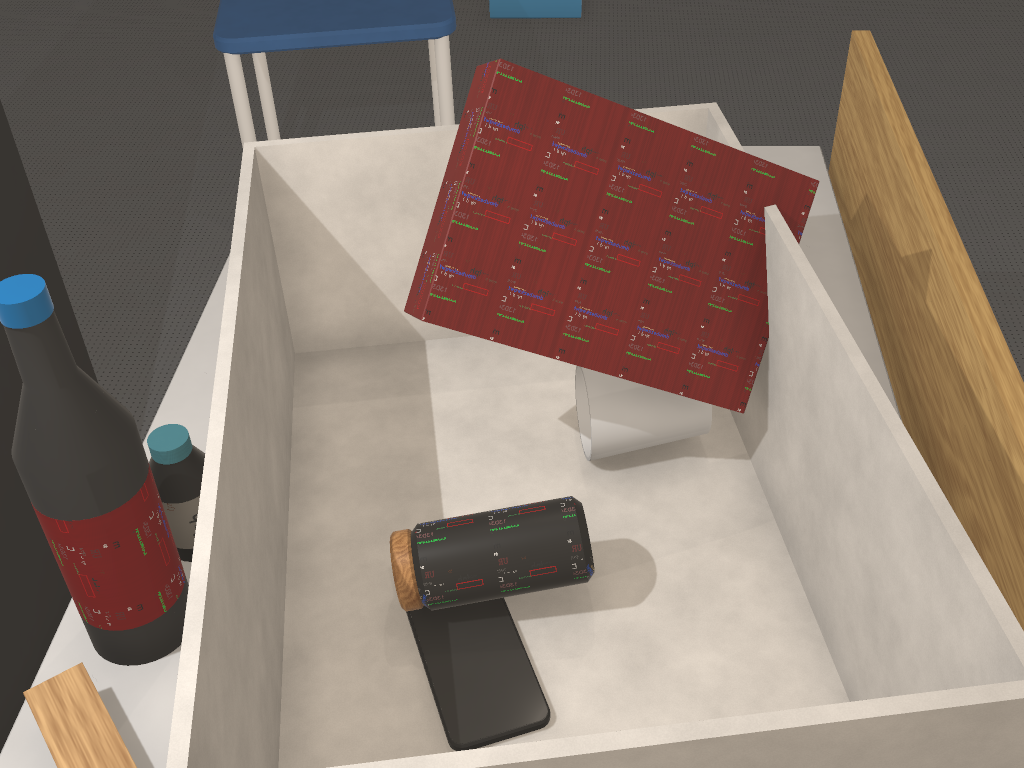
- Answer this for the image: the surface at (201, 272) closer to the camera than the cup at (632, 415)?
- No.
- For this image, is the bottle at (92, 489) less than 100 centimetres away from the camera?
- Yes.
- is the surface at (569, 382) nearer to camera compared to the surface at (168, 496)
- No.
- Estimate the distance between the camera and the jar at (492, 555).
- Roughly 78.4 centimetres.
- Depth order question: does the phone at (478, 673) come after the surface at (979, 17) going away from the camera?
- No.
